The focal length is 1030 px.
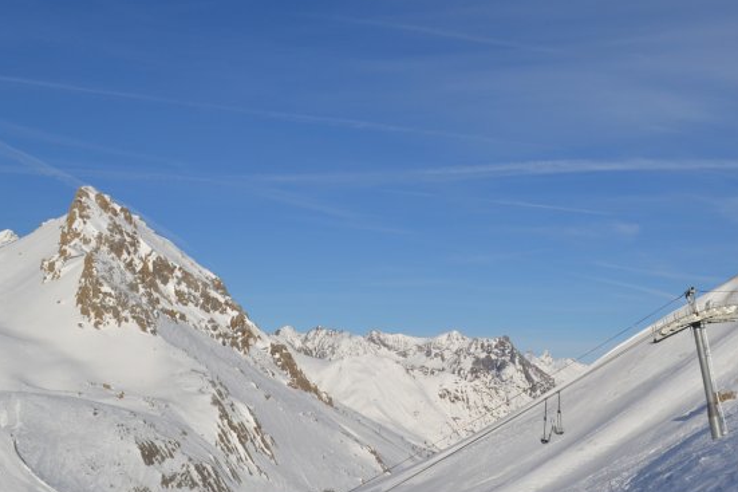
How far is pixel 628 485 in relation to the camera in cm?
3576

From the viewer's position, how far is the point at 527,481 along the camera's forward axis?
4871 cm

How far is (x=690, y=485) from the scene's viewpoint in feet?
96.7

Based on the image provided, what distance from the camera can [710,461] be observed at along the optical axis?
103 ft

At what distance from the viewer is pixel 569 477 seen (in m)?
47.8

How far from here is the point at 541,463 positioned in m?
54.4

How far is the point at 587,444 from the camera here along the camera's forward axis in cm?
5575

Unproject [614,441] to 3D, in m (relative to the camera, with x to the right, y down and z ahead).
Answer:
(13.24, 10.60, 54.55)

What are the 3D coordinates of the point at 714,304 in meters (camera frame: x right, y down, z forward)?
(14.68, 2.50, 42.59)

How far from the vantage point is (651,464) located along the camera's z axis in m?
38.9

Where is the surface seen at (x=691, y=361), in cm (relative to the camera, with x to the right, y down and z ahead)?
(2360, 844, 7340)

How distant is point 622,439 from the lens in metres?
54.7

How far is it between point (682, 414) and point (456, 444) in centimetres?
2165

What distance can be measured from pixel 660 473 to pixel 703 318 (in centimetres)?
905

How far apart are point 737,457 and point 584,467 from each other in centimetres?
2067
